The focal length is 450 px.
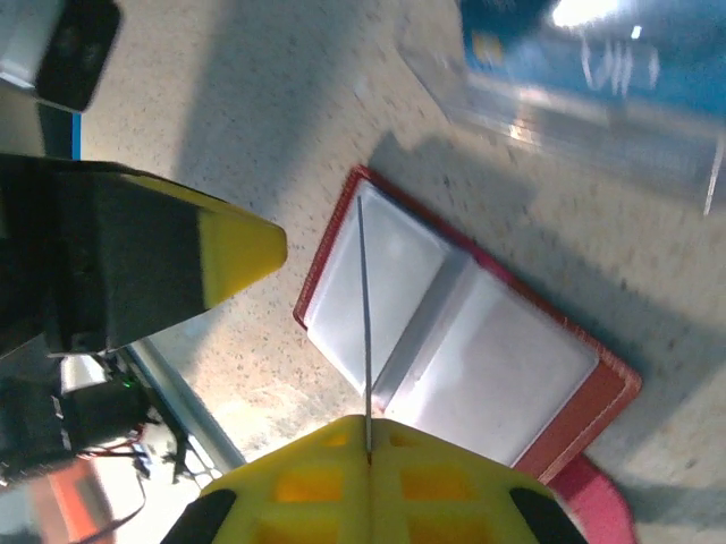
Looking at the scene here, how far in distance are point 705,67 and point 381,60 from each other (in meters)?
0.142

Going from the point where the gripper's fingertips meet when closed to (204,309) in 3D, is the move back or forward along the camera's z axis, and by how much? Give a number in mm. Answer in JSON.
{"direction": "forward", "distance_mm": 61}

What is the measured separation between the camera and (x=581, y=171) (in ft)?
0.519

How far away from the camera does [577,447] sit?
161 millimetres

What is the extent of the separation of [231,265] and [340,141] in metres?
0.112

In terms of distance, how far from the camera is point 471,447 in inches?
7.57

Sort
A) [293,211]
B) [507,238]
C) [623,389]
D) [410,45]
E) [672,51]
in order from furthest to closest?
1. [293,211]
2. [410,45]
3. [507,238]
4. [623,389]
5. [672,51]

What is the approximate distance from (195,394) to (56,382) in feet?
0.478

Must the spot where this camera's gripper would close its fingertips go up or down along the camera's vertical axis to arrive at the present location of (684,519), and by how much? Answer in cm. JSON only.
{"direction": "down", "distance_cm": 4.7}

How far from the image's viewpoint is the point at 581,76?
0.427 feet

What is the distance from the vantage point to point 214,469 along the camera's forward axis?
0.388m

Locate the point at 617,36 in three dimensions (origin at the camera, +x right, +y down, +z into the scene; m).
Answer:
(0.066, -0.063, 0.115)

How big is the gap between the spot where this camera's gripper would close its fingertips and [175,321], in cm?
9.2

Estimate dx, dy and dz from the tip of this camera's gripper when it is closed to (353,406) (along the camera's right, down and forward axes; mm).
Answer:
(-8, 40, 162)

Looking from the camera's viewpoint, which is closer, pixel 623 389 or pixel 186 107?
pixel 623 389

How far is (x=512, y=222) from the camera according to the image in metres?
0.178

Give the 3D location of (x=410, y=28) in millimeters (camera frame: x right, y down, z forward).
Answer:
(21, -113, 201)

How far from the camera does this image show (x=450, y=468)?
0.070 metres

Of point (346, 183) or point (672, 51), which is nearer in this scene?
point (672, 51)

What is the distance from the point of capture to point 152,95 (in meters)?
0.391

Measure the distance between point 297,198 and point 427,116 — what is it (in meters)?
0.100

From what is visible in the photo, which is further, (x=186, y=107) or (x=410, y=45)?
(x=186, y=107)

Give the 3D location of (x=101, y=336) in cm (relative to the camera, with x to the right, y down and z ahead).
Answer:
(-9.1, 2.1, 15.3)

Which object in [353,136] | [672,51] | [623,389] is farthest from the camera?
[353,136]

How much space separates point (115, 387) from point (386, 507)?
48.5 cm

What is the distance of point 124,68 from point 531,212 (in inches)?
17.00

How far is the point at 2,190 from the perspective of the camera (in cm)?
12.4
